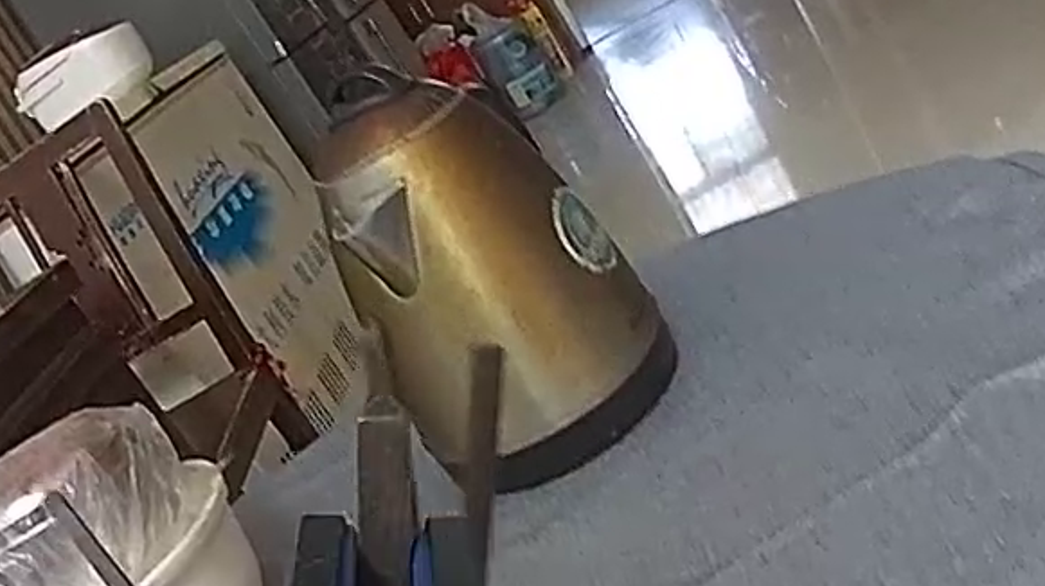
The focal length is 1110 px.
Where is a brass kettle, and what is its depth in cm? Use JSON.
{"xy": [457, 239], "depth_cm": 50.3}
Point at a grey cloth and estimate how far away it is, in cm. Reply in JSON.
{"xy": [1006, 514], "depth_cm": 31.9}
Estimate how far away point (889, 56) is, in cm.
226.4
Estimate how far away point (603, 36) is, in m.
3.962
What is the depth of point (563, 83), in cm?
375.5
